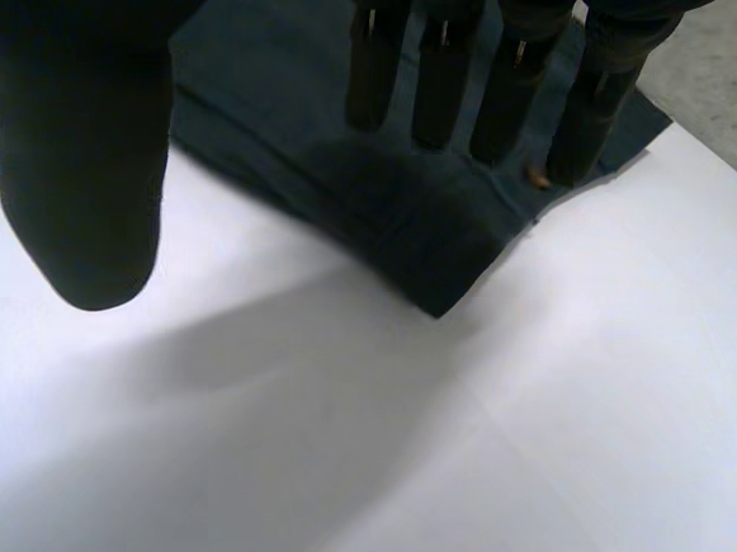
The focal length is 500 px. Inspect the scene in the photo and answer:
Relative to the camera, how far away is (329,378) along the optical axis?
18.5cm

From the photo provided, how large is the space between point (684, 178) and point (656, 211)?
0.116 m

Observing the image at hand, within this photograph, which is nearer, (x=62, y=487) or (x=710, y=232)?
(x=62, y=487)

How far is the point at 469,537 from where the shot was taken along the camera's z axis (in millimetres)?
169

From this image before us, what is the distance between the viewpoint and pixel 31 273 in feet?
0.564

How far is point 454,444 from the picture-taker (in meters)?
0.186

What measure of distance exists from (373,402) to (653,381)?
0.149 m

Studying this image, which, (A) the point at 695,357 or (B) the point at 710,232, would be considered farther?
(B) the point at 710,232

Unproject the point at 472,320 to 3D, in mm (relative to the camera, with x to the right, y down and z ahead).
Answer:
(46, 20, 223)

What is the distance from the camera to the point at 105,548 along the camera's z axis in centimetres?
13.9

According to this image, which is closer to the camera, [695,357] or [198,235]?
[198,235]

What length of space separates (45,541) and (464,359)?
0.503 feet

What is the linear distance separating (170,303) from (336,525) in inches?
3.75

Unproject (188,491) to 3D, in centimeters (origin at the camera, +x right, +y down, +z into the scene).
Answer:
(-5.5, 6.6, 15.2)

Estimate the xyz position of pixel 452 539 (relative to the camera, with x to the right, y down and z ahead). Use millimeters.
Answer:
(28, 89, 167)

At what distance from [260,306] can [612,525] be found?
0.157 m

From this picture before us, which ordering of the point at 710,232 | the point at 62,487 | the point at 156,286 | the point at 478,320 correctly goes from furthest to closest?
the point at 710,232 > the point at 478,320 > the point at 156,286 > the point at 62,487

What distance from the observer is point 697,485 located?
0.214 metres

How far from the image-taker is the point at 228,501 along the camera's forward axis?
6.07 inches

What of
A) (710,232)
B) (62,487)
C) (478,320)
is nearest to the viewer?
(62,487)

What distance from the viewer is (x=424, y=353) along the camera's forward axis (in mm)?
204

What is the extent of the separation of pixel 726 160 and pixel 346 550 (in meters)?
0.615

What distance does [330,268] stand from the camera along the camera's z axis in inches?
8.30
